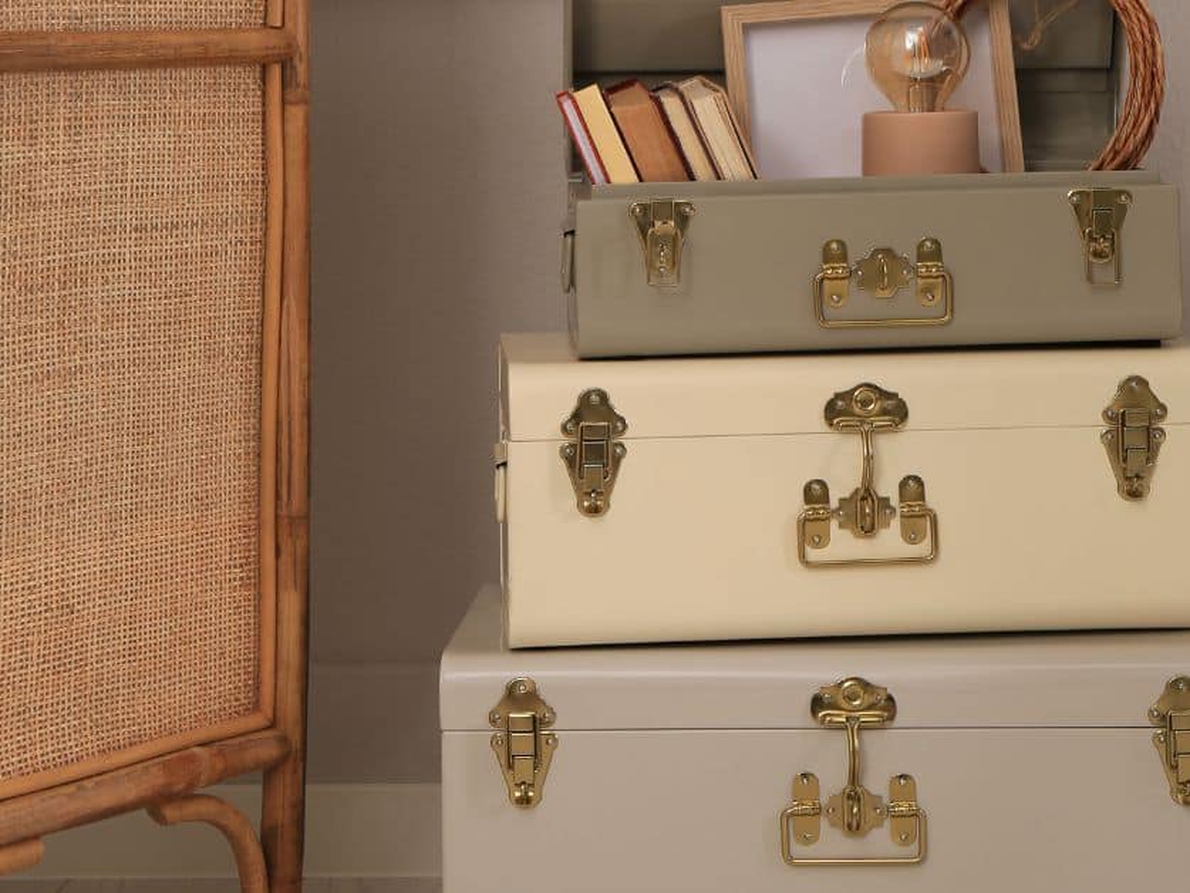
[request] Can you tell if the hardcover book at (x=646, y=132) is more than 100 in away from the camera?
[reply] No.
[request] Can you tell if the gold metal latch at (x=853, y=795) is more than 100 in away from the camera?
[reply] No.
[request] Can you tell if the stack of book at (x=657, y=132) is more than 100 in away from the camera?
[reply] No.
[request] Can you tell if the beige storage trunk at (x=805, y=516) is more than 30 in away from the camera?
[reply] Yes.
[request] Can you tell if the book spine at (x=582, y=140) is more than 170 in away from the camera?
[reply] No.
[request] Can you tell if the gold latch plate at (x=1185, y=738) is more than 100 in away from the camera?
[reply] No.
